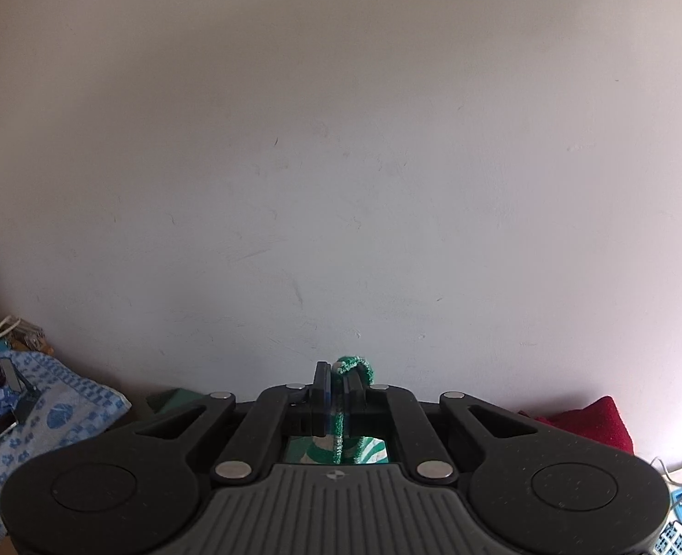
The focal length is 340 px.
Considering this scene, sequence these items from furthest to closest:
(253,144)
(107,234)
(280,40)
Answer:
(107,234), (253,144), (280,40)

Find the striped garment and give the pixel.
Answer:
(358, 364)

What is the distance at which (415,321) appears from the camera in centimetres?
40.4

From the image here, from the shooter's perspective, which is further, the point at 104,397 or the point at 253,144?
the point at 104,397

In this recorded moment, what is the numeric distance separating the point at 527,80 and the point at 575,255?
195mm

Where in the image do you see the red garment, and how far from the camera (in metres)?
[597, 424], 0.288 metres

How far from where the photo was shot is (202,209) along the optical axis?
0.417 meters

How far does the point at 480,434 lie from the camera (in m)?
0.065

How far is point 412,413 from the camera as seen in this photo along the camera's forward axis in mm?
79

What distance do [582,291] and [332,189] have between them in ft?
1.036

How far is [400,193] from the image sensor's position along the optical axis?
349 millimetres

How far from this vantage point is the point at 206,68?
33.6 centimetres

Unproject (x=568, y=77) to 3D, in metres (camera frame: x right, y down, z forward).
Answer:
(0.221, -0.197, 0.239)

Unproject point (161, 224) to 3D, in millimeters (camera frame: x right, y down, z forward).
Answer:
(-255, -77, 440)

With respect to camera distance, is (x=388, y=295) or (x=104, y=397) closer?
(x=388, y=295)

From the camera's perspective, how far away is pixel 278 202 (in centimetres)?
38.8

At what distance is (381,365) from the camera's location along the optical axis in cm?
43.9

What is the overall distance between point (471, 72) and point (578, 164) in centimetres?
14.2

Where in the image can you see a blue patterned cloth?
(36, 415)

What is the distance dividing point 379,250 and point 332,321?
0.112 metres
